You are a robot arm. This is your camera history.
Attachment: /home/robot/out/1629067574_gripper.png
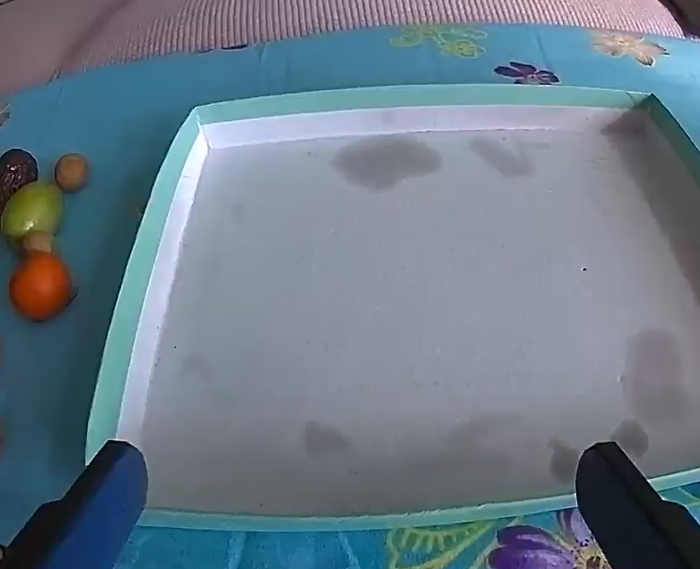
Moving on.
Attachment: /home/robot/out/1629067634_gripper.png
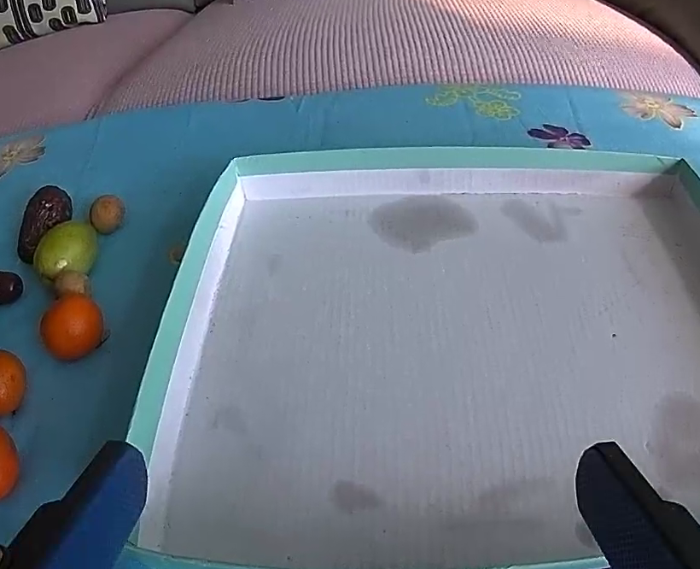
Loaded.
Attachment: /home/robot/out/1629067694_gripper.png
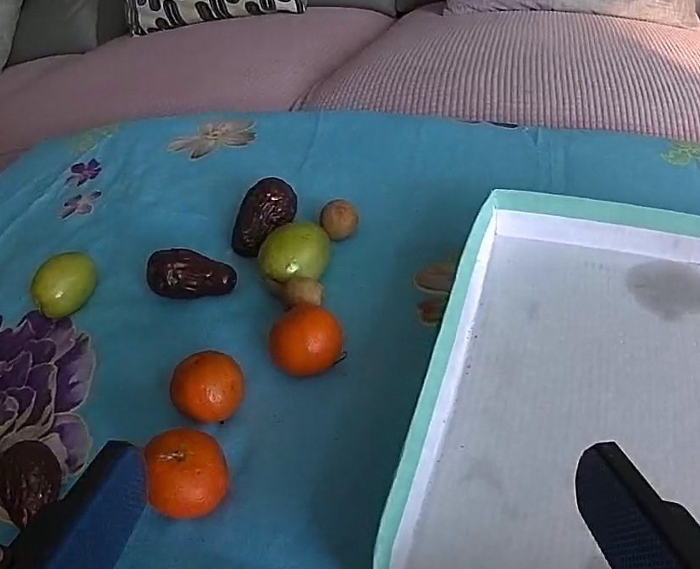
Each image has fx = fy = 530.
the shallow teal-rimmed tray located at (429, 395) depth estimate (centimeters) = 19.9
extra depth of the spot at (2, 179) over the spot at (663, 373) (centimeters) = 27.9
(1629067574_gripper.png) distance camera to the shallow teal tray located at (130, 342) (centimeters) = 20.5
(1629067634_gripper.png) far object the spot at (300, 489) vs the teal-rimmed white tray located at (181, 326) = teal-rimmed white tray located at (181, 326)
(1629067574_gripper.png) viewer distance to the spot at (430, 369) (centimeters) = 20.8
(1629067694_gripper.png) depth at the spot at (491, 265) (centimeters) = 28.9
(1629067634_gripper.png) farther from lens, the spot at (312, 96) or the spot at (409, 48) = spot at (409, 48)
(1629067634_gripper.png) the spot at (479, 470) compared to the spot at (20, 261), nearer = spot at (479, 470)
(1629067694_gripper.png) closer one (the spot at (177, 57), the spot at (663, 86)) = spot at (663, 86)
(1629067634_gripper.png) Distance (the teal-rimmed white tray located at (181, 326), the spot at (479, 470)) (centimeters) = 14.5
